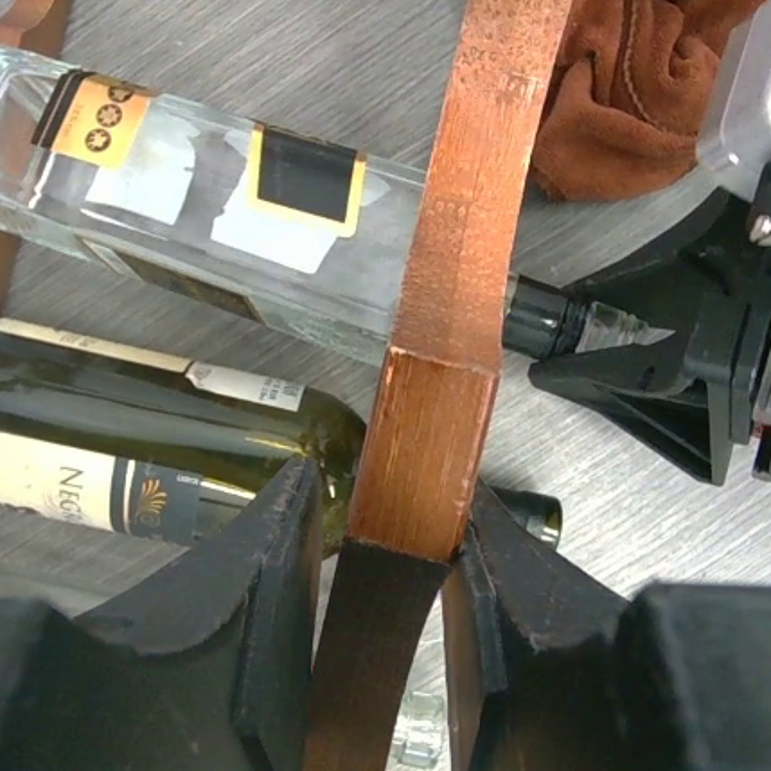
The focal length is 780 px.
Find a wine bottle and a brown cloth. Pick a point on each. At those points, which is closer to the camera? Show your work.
Wine bottle: at (115, 437), depth ≈ 28.8 cm
Brown cloth: at (660, 8), depth ≈ 32.4 cm
Compare the depths: 28.8 < 32.4
Closer to the camera: wine bottle
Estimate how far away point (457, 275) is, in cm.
11.3
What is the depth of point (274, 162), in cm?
26.8
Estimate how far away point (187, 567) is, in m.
0.092
